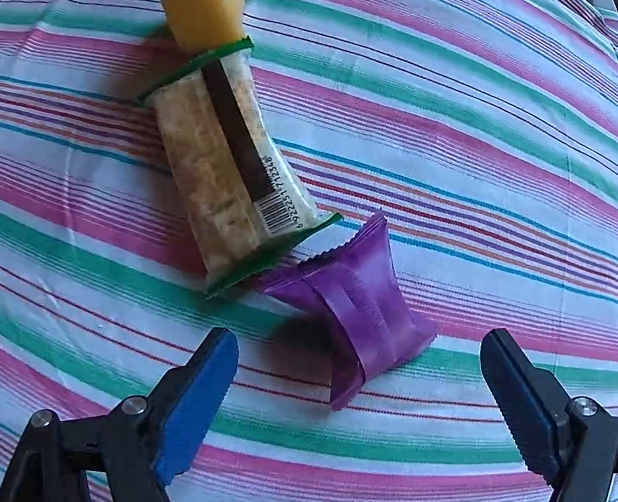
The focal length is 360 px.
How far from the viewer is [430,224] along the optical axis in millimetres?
166

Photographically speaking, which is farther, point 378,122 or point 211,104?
point 378,122

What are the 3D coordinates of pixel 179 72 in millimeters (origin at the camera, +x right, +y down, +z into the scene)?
(-60, -77, 138)

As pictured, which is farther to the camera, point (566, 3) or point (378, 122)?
point (566, 3)

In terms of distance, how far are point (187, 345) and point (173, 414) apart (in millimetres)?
70

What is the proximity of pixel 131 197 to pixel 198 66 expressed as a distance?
6.5 centimetres

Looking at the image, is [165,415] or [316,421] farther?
[316,421]

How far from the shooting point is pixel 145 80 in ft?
0.530

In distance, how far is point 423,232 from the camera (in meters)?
0.165

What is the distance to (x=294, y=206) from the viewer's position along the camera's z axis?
12.9cm

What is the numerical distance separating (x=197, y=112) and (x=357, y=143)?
3.09 inches

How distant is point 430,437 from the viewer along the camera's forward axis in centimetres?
14.3

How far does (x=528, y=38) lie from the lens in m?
0.204

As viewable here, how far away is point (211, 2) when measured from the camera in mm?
124

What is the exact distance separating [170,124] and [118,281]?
0.231ft

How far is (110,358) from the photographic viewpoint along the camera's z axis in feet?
0.443

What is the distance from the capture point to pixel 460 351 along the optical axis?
15.4cm

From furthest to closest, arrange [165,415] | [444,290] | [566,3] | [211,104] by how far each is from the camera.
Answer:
[566,3], [444,290], [211,104], [165,415]

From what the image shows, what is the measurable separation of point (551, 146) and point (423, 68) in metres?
0.098

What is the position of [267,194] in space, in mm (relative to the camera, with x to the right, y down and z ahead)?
(-15, -21, 130)

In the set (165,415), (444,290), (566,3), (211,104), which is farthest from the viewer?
(566,3)

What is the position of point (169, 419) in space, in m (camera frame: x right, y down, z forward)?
(-0.033, 0.039, 0.072)

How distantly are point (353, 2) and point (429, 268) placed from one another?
17.2 centimetres
